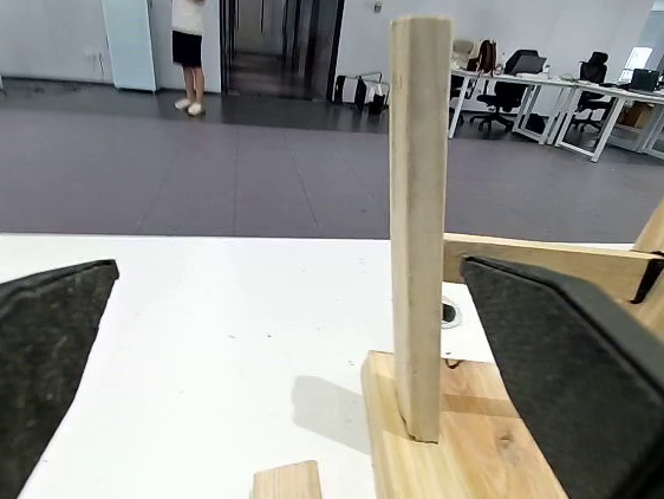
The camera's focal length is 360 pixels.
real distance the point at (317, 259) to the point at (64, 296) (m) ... 0.353
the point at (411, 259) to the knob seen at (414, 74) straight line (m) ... not found
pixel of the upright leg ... (417, 224)
